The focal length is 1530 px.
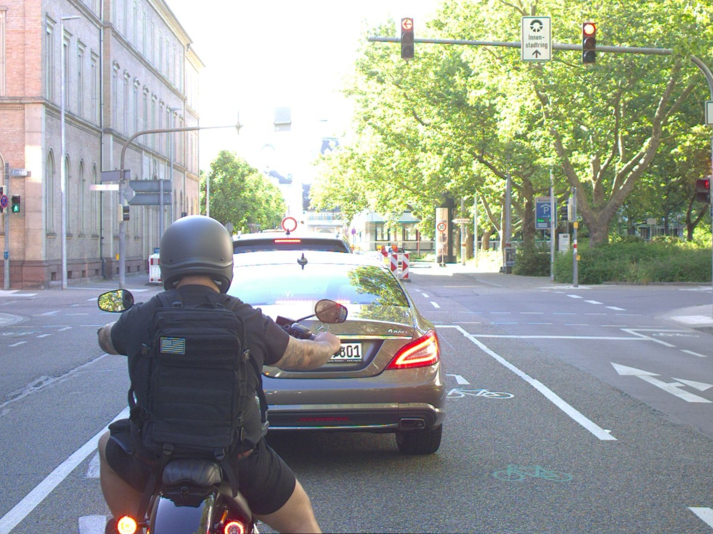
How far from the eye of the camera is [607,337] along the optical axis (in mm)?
24906

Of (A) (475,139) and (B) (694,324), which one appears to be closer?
(B) (694,324)

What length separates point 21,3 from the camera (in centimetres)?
4816

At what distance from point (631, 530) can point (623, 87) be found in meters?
43.3

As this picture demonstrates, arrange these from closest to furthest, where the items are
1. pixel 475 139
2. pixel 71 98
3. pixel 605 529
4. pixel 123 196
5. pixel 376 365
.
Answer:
pixel 605 529, pixel 376 365, pixel 71 98, pixel 123 196, pixel 475 139

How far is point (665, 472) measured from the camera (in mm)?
10295

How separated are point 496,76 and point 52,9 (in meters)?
19.6

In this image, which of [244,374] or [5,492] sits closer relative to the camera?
[244,374]

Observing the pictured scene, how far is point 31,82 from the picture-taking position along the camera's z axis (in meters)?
48.2

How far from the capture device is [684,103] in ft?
208

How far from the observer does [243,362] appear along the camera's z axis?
4.86 metres

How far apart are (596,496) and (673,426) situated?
3.76 m

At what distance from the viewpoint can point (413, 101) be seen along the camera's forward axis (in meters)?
76.9

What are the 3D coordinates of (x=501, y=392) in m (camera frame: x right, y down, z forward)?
(1.47, 1.26, 15.43)

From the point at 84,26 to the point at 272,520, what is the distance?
49.9 m

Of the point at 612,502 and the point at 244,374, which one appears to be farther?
the point at 612,502

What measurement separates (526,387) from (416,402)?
6.44 meters

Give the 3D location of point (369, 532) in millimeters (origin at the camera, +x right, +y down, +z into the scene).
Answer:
(69, 1381, 7982)

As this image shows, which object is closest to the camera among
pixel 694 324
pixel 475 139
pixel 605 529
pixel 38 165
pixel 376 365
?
pixel 605 529

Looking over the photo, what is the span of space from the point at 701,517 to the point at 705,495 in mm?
794

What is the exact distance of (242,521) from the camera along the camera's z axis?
4775 mm

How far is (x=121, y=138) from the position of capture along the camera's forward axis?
60.6 meters

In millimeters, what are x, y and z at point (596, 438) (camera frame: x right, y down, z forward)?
(1865, 1332, 11925)
